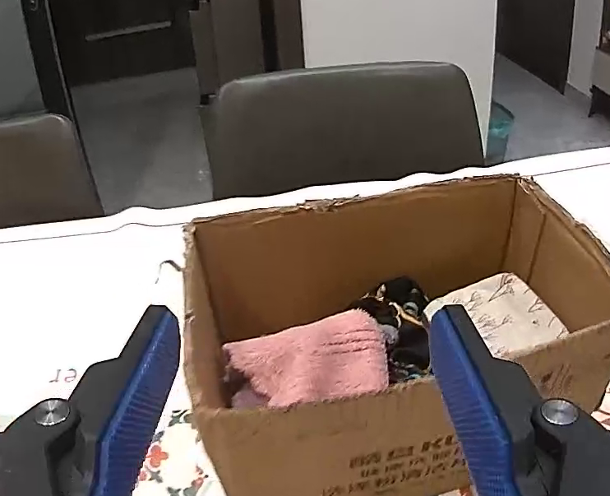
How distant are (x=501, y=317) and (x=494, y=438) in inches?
10.19

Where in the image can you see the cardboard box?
[418,350]

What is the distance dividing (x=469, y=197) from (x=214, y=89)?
1426 mm

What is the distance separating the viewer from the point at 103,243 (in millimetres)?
557

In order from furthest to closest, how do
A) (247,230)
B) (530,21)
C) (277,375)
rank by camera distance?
1. (530,21)
2. (247,230)
3. (277,375)

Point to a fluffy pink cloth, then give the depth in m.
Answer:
(311,359), 0.275 m

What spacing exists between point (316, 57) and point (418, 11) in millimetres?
324

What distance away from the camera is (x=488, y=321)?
1.052ft

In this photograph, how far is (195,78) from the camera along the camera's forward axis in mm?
3148

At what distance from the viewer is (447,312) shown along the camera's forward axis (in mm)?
114

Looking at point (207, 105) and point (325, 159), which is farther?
point (207, 105)

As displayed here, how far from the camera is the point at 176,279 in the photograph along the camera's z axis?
0.50 m

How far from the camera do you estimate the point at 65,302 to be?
477mm

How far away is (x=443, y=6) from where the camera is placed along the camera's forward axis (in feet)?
4.20

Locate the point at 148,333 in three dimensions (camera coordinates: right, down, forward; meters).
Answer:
(-0.034, 0.019, 0.107)

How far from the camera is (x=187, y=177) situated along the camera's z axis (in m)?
2.12

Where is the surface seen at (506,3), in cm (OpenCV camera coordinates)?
(143.9, -168.4, 305.9)

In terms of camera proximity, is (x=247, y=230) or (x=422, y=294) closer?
(x=247, y=230)

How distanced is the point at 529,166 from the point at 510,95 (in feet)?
7.70
